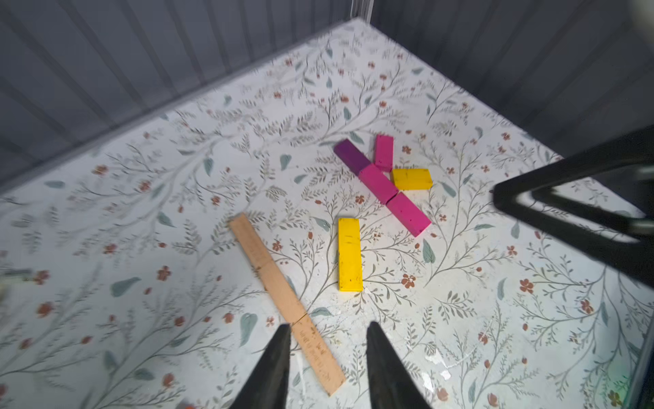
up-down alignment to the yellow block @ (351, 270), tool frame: 11.3 centimetres down
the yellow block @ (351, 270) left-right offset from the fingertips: 3.0 centimetres to the right
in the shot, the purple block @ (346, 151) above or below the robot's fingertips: above
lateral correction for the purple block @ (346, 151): right
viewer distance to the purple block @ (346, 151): 36.7 centimetres
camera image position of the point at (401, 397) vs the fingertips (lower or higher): lower
